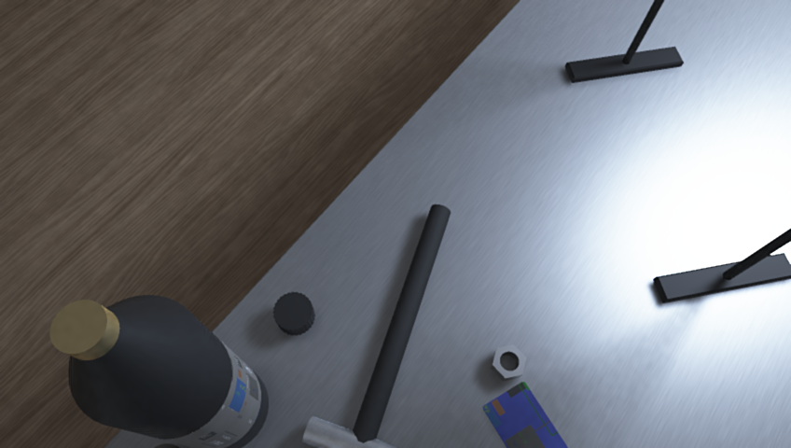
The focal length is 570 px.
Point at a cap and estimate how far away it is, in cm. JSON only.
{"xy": [294, 314], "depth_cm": 60.6}
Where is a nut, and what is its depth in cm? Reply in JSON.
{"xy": [515, 356], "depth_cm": 60.2}
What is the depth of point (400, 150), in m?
0.726
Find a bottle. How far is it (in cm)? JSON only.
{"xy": [159, 372], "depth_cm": 34.8}
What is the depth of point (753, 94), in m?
0.772
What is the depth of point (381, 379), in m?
0.576
